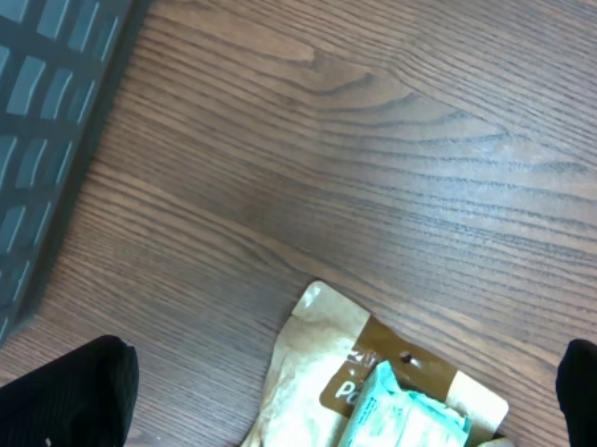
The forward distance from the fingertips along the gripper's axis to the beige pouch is 5 inches.
